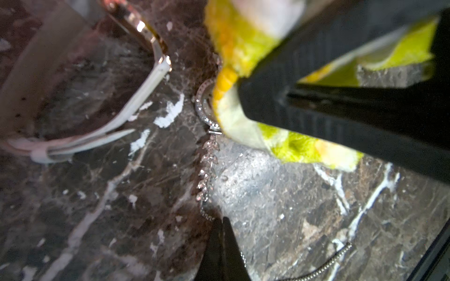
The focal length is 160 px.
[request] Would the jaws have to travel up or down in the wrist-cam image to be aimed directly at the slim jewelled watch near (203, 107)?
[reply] Up.
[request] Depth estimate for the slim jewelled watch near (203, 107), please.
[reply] 9.2 cm.
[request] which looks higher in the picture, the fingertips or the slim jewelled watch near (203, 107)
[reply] The slim jewelled watch near (203, 107).
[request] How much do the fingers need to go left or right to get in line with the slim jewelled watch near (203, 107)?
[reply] Left: 1.0 cm.
